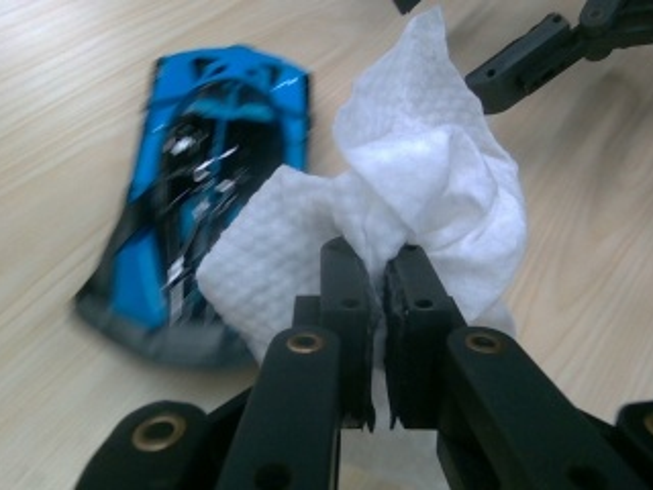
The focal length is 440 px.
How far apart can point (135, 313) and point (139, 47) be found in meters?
0.153

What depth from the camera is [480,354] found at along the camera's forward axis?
6.4 centimetres

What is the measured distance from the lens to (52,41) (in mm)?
212

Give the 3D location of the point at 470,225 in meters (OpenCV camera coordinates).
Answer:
(0.033, -0.004, 0.103)

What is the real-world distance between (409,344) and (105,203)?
14.8 cm

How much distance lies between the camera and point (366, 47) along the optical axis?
0.241 m

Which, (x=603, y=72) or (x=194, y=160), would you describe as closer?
(x=194, y=160)

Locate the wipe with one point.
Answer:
[425,172]

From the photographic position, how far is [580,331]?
0.178 meters

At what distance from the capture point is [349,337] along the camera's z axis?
0.074 metres

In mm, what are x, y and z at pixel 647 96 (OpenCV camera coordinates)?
(187, -86, 256)

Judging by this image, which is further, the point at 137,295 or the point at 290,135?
the point at 290,135

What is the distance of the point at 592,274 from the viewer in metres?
0.192

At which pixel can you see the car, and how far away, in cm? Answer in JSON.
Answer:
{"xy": [203, 184], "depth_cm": 15.1}

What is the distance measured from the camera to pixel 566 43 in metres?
0.191

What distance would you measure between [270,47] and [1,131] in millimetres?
129

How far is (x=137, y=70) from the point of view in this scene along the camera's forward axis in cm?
21.1

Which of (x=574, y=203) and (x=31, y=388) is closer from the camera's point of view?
(x=31, y=388)

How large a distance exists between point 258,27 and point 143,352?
188mm
